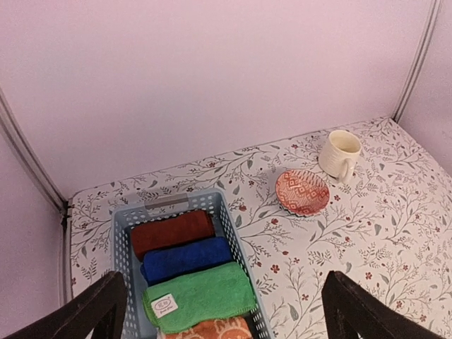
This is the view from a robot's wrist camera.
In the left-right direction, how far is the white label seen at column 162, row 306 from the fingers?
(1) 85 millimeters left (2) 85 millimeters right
(1)
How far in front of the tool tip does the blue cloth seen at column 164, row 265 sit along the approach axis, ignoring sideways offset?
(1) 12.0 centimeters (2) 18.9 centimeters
(2)
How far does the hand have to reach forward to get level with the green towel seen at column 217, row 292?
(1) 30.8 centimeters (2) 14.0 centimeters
(2)
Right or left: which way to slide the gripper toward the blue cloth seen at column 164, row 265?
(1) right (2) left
(2)
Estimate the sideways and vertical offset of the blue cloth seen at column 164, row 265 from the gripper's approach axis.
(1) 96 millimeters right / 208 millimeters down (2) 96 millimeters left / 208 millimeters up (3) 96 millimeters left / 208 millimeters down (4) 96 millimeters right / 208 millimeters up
(3)
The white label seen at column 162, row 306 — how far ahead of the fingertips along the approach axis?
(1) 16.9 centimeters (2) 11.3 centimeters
(2)
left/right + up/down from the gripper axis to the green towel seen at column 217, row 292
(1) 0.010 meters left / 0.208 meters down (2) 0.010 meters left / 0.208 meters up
(1)
